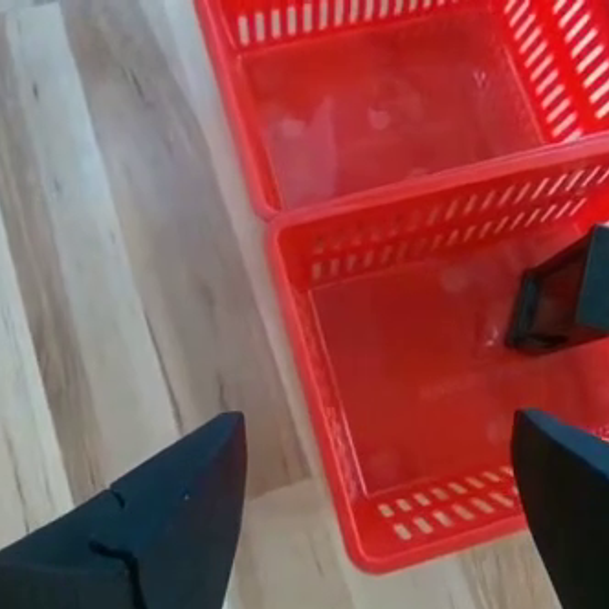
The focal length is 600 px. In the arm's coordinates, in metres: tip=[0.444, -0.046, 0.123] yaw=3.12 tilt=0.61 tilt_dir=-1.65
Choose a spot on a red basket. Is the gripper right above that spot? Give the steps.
Red basket: at (398, 266)
Where the gripper would land: (347, 455)
Error right in the image ≈ 0.022 m
Error up in the image ≈ 0.078 m
Image right, in the arm's axes = (cos(yaw), sin(yaw)) = (cos(3.12), sin(3.12)) = (-1.000, 0.022)
Image up, in the arm's axes = (-sin(yaw), cos(yaw)) = (-0.022, -1.000)
Move = error right · image right + error up · image up = 0.022 · (-1.000, 0.022) + 0.078 · (-0.022, -1.000) = (-0.024, -0.078) m
New position = tip + move = (0.444, -0.046) + (-0.024, -0.078) = (0.420, -0.124) m
Length of the move = √((-0.024)² + (-0.078)²) = 0.082 m
Lined up (within 0.02 m)? 0.082 ≥ 0.02, so no
